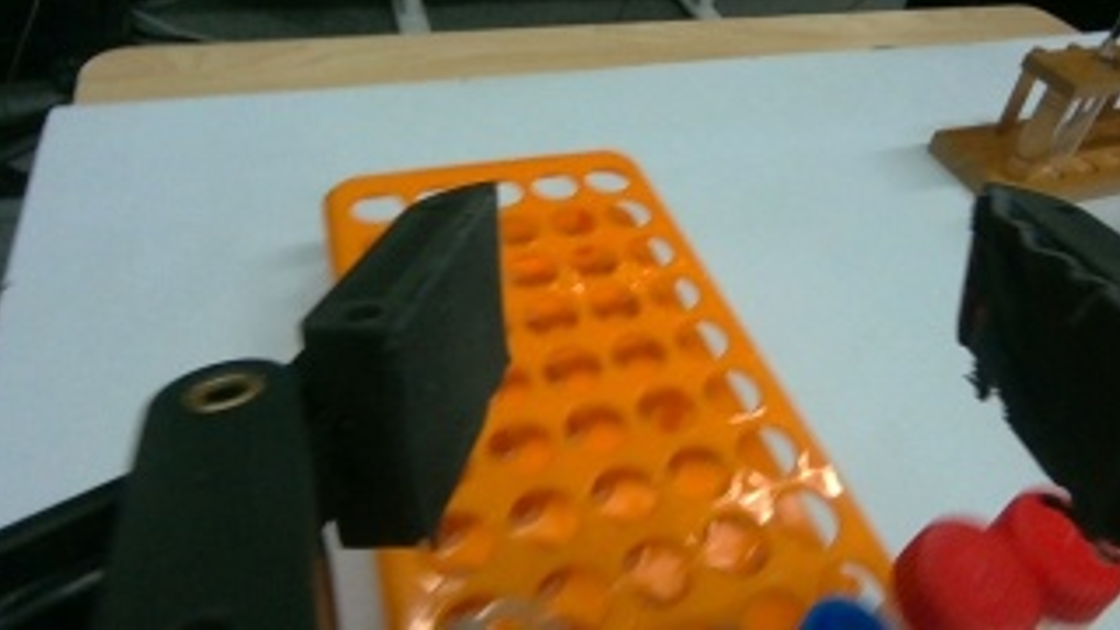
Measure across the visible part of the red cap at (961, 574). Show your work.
True size ≈ 2.1 cm
Endpoints: (894, 574), (1030, 574)
Size in pixels = 1030 − 894 = 136 px
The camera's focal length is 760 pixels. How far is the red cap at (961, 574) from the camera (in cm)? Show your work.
Distance from the camera = focal length × true size / size in pixels = 760 × 2.1 / 136 = 11.7 cm
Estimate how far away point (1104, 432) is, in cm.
7.4
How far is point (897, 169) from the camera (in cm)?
44.6
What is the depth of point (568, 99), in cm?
44.9
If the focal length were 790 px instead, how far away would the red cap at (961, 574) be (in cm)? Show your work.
Distance from the camera = focal length × true size / size in pixels = 790 × 2.1 / 136 = 12.2 cm
